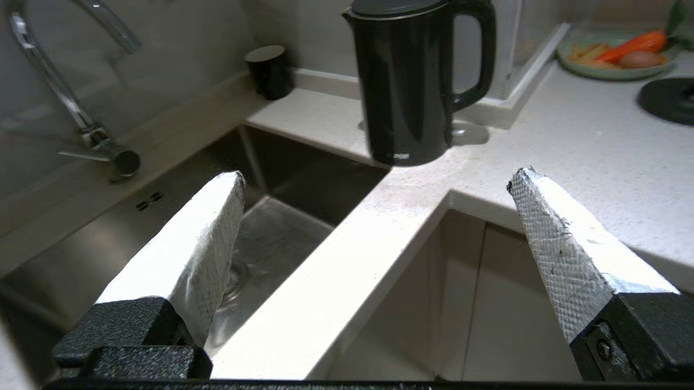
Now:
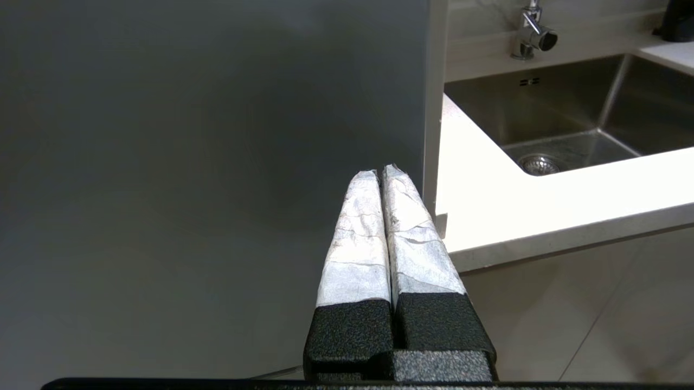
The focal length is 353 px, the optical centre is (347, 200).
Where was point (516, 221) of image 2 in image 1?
[362, 264]
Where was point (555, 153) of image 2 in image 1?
hidden
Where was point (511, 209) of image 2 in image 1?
[361, 251]
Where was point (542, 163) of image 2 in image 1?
hidden
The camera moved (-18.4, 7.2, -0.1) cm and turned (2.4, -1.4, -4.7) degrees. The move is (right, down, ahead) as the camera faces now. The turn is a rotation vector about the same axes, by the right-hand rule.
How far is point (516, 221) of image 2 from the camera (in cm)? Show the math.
In image 1: (362, 264)
Lens distortion: small
With the camera's turn undone = (362, 264) rotated by (-2.4, 1.4, 4.7) degrees = (365, 281)
Parallax in x = 365 − 516 = -151 px
Pixels from centre = 365 − 347 = 18 px
Depth = (focal length × move right − pixels from centre × move ahead) ÷ parallax = (353 × (-18.4) − 18 × (-0.1)) ÷ (-151) = (-6495.2 − (-1.8)) ÷ (-151) = -6493.4 ÷ (-151) = 43.0 cm
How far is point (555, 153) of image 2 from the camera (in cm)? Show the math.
In image 1: hidden, so can't triangulate
Estimated depth ≈ 89.2 cm
